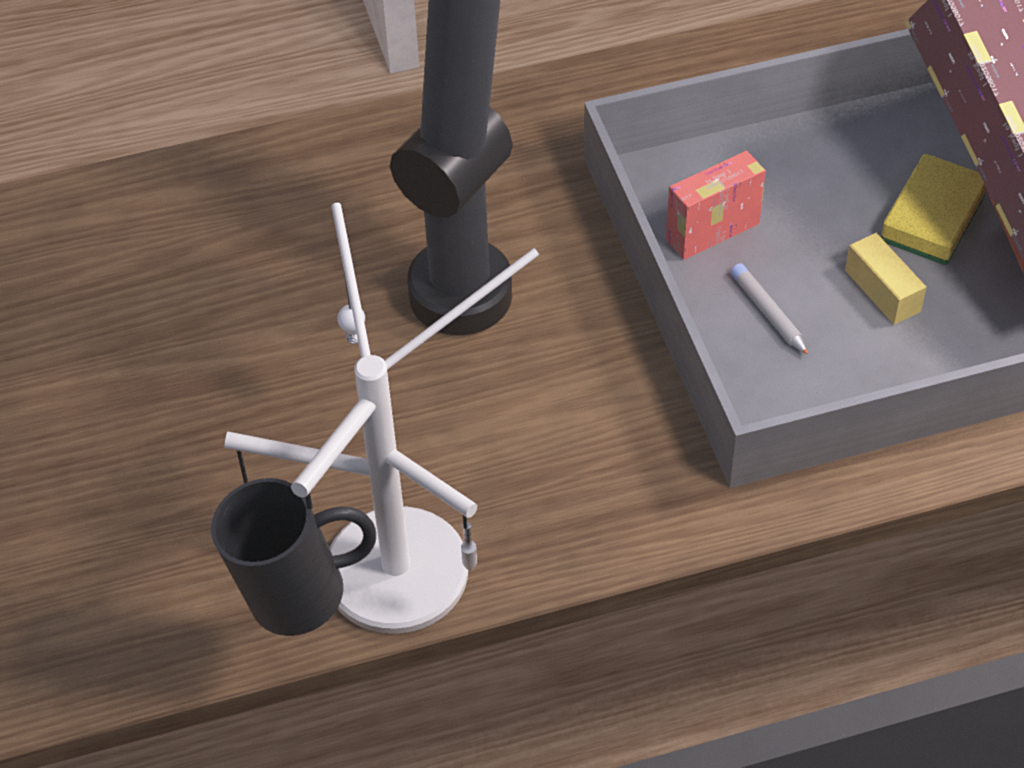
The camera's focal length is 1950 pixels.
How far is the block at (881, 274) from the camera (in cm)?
172.4
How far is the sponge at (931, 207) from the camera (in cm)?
179.2
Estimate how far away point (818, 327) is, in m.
1.73
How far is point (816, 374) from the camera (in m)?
1.70
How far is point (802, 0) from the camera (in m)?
3.06
